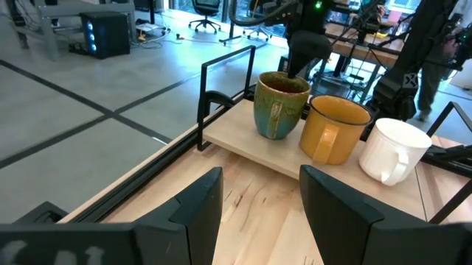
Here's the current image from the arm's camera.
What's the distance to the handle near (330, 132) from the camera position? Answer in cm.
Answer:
38.6
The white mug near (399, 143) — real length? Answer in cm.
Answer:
11.1
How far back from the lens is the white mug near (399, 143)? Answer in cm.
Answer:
36.4
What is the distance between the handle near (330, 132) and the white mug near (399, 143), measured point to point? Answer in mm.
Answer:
103
